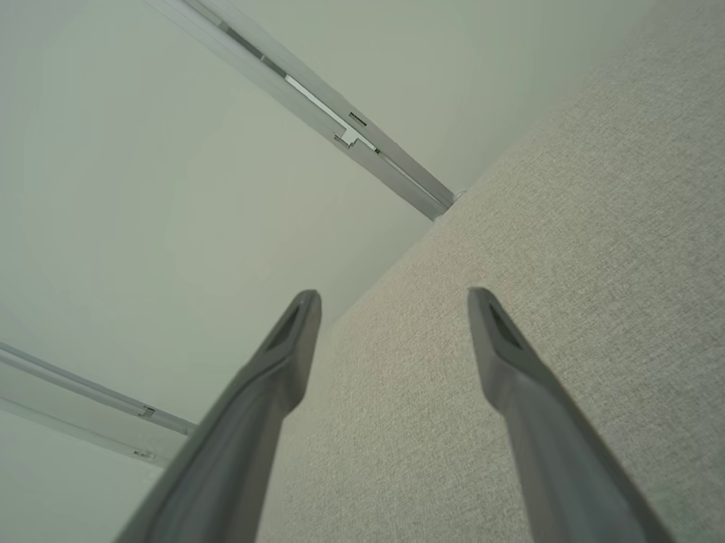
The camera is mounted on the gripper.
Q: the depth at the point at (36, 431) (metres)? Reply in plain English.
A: The estimated depth of the point at (36, 431) from the camera is 0.813 metres.
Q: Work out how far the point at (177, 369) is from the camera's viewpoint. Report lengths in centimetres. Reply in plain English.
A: From the lens, the point at (177, 369) is about 88.5 centimetres away.
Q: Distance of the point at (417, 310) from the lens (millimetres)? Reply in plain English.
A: From the lens, the point at (417, 310) is about 331 millimetres away.
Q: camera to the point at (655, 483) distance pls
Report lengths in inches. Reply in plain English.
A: In this image, the depth of the point at (655, 483) is roughly 5.3 inches.
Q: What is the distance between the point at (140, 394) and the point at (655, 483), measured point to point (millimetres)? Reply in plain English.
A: The actual distance between the point at (140, 394) and the point at (655, 483) is close to 1048 millimetres.
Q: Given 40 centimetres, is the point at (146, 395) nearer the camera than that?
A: No.
